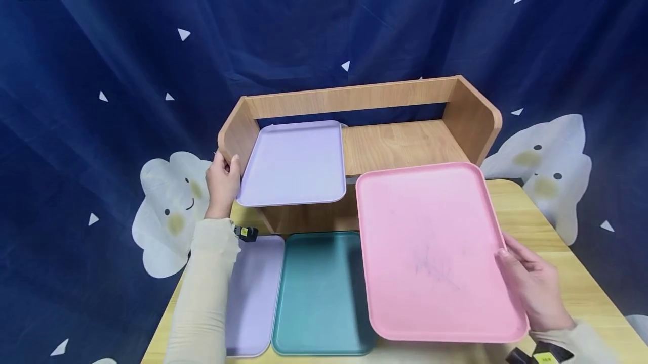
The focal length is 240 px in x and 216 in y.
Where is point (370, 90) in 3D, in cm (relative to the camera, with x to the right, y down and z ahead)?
(10.0, -23.1, 54.0)

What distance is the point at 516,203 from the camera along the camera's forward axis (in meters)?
0.669

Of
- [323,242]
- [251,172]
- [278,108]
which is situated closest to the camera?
[251,172]

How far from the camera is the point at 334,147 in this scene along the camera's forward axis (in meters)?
0.551

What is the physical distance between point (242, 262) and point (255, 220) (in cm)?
16.8

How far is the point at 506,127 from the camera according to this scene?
61.8 cm

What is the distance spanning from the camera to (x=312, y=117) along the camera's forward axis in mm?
614

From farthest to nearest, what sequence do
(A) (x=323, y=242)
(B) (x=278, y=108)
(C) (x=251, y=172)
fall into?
(A) (x=323, y=242) → (B) (x=278, y=108) → (C) (x=251, y=172)

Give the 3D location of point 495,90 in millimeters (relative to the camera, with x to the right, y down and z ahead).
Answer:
(395, -238, 554)

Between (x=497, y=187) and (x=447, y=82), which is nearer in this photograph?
(x=447, y=82)

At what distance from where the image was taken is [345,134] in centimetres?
60.8

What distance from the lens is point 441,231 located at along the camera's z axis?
0.404 metres

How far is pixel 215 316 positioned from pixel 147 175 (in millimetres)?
416

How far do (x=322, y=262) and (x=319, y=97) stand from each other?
45.9cm

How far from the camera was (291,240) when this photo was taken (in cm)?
68.1

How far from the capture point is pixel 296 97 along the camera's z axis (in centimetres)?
55.0

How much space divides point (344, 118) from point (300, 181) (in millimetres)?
246

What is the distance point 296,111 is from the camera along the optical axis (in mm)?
581

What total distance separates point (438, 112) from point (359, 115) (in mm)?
198

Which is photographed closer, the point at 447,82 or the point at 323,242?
the point at 447,82

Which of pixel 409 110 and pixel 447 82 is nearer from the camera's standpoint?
pixel 447 82

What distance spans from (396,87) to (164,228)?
2.235ft

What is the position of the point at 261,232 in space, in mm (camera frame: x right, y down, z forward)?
(-201, 176, 739)
